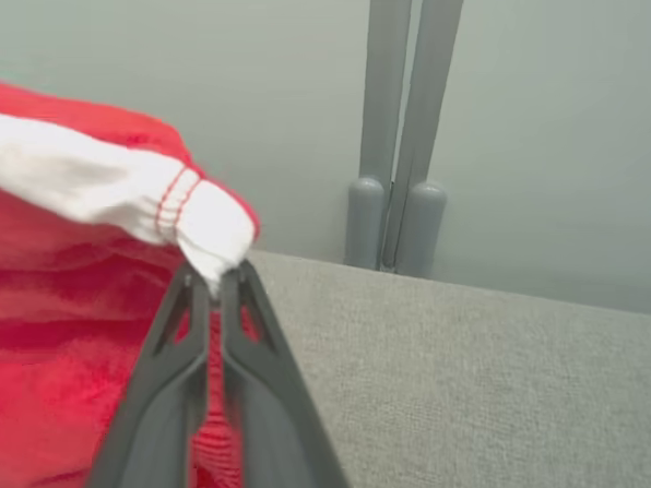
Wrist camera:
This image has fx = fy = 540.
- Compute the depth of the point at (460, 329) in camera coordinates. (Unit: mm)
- 359 mm
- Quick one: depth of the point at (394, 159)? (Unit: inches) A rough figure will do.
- 25 in
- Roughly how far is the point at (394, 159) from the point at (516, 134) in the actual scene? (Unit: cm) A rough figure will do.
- 12 cm
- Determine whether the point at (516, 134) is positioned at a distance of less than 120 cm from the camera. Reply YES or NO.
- YES
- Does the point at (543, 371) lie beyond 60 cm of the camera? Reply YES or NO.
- NO
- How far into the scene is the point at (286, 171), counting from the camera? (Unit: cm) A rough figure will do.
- 67 cm
